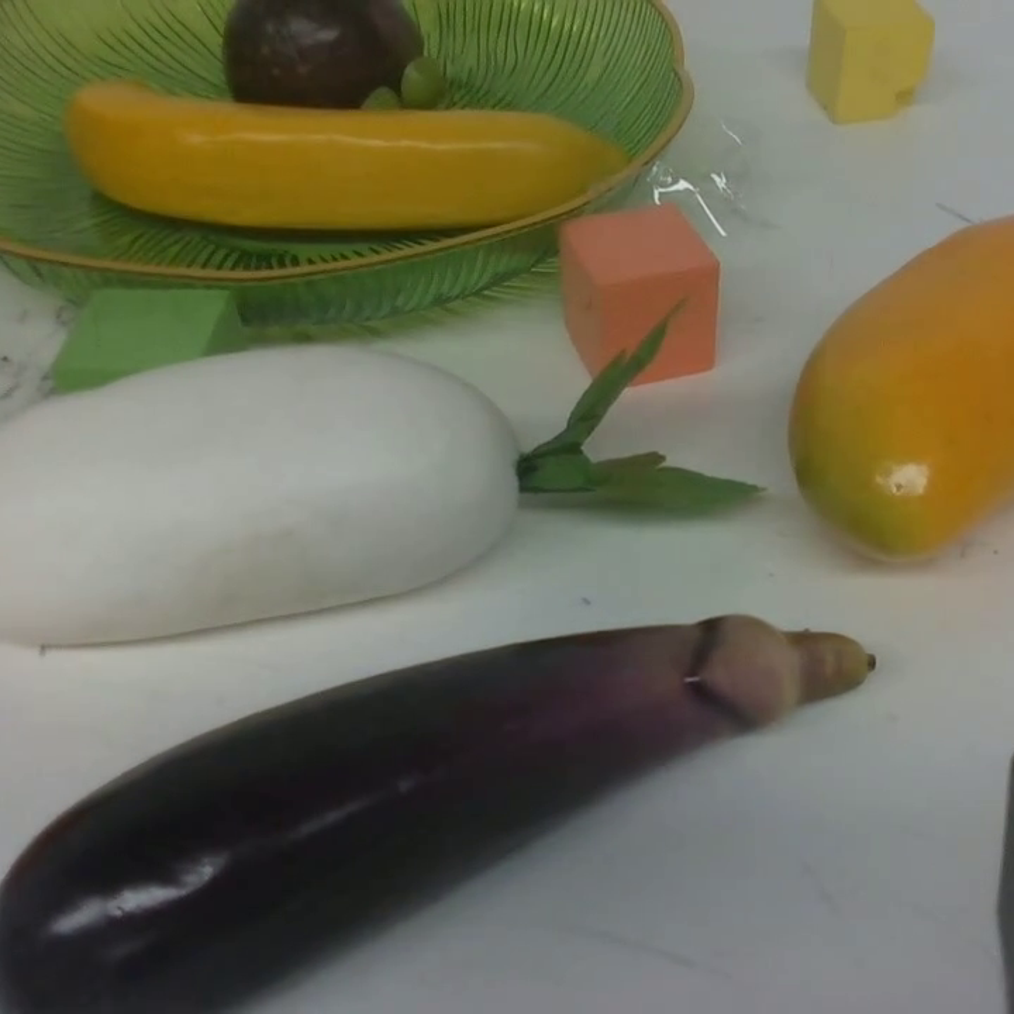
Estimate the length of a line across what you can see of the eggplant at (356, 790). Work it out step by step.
Physical size ~ 4.1 cm
Endpoints: (306, 697), (420, 907)
Size in pixels = sqrt((420 - 306)**2 + (907 - 697)**2) = 239 px
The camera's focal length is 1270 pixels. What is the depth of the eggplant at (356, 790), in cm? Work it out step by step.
Distance from the camera = focal length * physical size / size in pixels = 1270 * 4.1 / 239 = 21.8 cm
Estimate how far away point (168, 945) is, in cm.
18.9
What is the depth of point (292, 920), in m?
0.20
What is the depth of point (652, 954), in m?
0.23
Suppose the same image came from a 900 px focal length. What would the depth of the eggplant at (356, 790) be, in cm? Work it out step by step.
Distance from the camera = focal length * physical size / size in pixels = 900 * 4.1 / 239 = 15.4 cm
